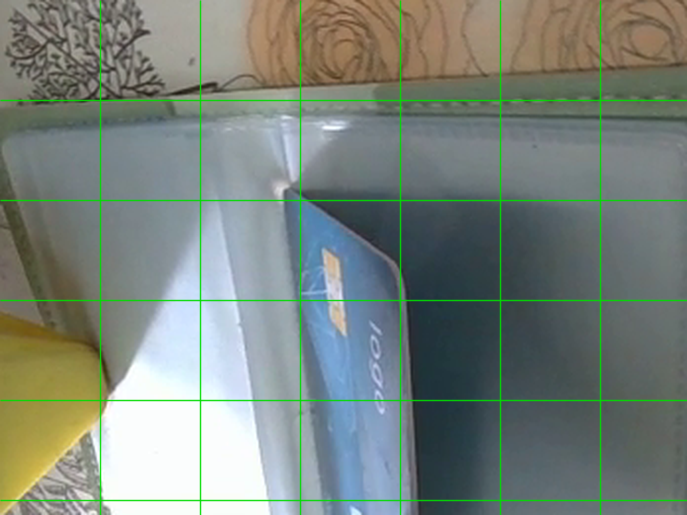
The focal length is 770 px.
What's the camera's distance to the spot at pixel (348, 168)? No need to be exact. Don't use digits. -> one hundred twenty-two millimetres
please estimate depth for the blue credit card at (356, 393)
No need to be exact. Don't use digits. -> one hundred twenty-two millimetres
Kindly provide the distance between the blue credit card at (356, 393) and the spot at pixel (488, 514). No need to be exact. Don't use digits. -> thirty-one millimetres
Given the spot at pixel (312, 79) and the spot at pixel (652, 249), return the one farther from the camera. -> the spot at pixel (312, 79)
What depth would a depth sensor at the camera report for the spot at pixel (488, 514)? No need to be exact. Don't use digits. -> one hundred twenty-five millimetres
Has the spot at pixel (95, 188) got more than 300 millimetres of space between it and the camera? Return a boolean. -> false
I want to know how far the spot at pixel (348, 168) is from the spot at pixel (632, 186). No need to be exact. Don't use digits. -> forty-five millimetres
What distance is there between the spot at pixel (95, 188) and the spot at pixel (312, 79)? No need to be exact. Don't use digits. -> sixty-two millimetres
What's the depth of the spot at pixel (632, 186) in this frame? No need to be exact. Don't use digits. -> ninety-six millimetres
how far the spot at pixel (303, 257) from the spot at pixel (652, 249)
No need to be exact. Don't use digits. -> fifty-seven millimetres
